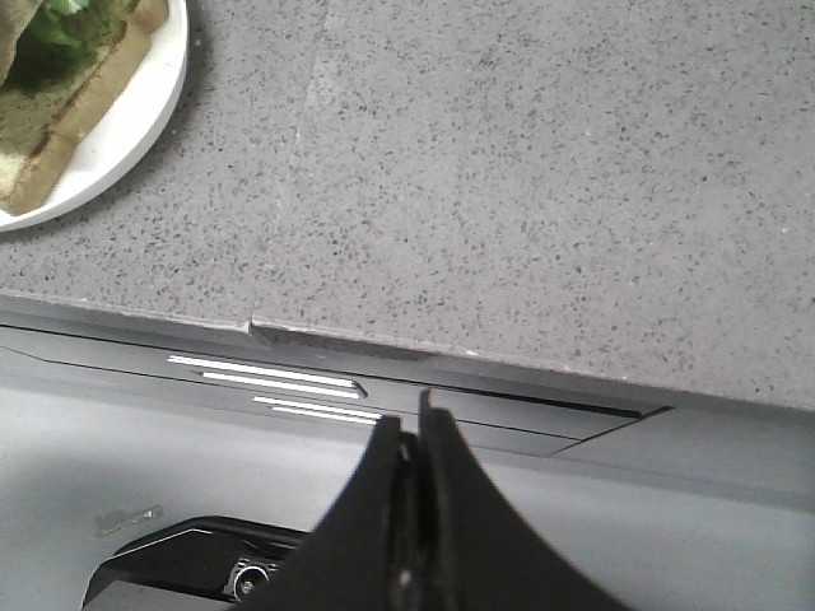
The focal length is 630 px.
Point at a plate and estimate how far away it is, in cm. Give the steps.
Location: (136, 117)
Edges: (40, 222), (188, 38)
Apparent span = sqrt((188 - 40)**2 + (222 - 38)**2) = 236 px
Actual span ~ 10.6 cm
Depth = focal length * actual span / apparent span = 630 * 10.6 / 236 = 28.3 cm
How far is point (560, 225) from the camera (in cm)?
27.5
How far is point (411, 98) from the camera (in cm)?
30.0
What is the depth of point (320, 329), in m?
0.269
